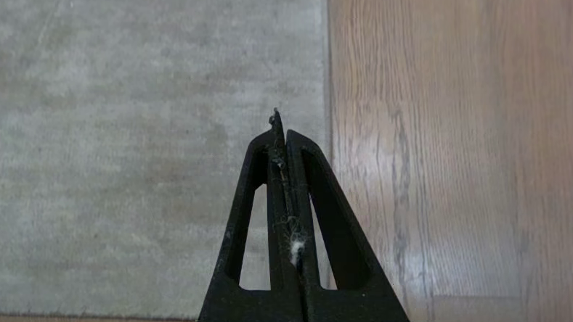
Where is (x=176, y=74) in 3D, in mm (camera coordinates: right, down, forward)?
(-176, -138, 737)

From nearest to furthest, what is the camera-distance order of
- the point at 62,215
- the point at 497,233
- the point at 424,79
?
the point at 62,215, the point at 497,233, the point at 424,79

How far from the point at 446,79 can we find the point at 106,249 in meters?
0.588

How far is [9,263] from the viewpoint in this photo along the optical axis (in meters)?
0.642

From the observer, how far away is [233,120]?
723 mm

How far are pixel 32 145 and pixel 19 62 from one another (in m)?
0.143

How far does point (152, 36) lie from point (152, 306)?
42.3cm

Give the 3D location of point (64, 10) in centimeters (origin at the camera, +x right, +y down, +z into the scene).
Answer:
(-36.7, -25.0, 74.9)

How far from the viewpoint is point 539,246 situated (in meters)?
0.718

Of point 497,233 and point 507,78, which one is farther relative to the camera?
point 507,78

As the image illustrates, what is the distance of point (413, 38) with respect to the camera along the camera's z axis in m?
0.794

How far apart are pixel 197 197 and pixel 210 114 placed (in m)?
0.132

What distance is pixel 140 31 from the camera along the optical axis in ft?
2.462

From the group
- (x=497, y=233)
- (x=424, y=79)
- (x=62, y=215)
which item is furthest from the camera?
(x=424, y=79)

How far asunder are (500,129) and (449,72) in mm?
119

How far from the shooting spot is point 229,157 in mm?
706

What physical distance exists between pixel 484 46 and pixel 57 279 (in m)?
0.756

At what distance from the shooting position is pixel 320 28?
0.779m

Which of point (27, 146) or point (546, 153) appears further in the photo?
point (546, 153)

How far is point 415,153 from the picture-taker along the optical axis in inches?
29.17

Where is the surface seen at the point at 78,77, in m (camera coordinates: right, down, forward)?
(-0.333, -0.132, 0.721)

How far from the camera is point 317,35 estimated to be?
775mm

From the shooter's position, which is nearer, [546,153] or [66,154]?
[66,154]
